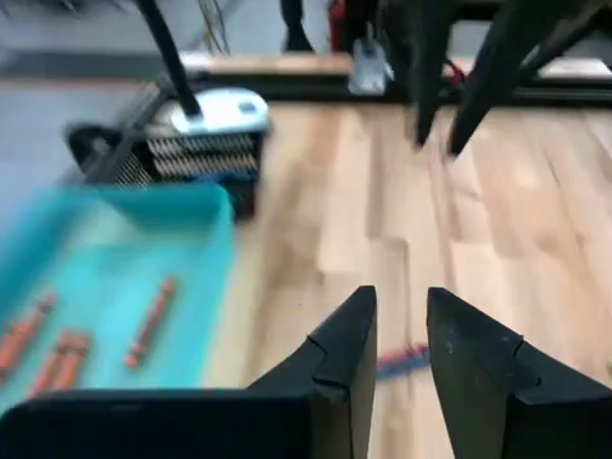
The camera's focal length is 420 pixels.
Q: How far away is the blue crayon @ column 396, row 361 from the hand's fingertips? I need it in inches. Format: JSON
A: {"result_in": 9.3}
